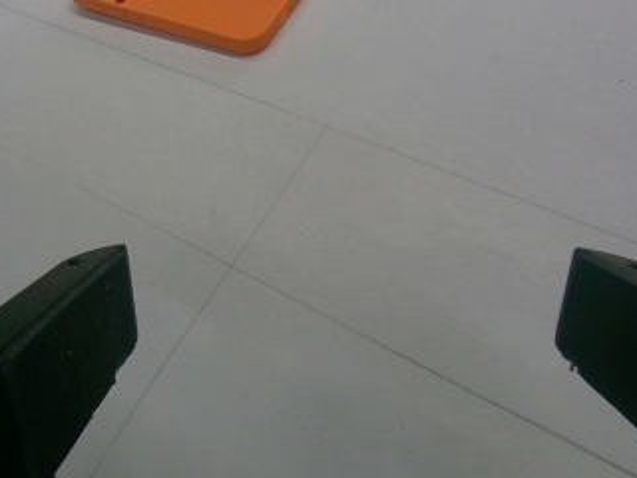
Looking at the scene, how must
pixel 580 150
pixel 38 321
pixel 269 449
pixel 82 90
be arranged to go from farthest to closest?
pixel 82 90 → pixel 580 150 → pixel 269 449 → pixel 38 321

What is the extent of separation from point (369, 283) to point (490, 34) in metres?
0.175

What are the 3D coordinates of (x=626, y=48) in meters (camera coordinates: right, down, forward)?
(0.172, -0.107, 0.247)

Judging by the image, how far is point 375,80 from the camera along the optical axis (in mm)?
247

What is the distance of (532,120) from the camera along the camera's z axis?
22.8cm

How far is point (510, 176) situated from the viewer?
0.213 meters

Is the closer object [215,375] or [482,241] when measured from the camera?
[215,375]

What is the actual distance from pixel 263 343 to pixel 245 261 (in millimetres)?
39

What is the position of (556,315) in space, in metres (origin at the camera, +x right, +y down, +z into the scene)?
(0.097, 0.031, 0.180)

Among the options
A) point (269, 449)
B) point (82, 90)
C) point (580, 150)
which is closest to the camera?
point (269, 449)

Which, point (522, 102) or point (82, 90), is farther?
point (82, 90)

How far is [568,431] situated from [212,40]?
0.887 ft

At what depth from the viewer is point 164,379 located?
0.583 feet

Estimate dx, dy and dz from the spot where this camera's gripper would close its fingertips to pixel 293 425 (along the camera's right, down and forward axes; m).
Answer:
(-0.015, 0.066, 0.055)

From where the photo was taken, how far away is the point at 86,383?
7.3 centimetres

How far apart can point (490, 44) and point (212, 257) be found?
0.201 meters

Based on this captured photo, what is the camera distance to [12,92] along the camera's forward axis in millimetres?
262

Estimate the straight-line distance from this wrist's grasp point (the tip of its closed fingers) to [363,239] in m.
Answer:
0.091

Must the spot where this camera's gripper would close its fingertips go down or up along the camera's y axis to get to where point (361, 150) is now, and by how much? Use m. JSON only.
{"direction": "up", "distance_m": 0.052}

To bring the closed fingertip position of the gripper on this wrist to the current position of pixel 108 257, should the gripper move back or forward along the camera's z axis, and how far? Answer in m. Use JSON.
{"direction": "back", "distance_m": 0.030}

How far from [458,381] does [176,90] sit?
216mm

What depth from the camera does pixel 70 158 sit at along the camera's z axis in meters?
0.235

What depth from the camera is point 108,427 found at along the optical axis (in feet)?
0.558

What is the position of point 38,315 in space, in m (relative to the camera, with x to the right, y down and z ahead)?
(-0.042, 0.011, 0.063)

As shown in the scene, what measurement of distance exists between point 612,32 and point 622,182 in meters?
0.106

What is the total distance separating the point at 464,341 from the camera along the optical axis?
0.178m

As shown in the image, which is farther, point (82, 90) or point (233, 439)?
point (82, 90)
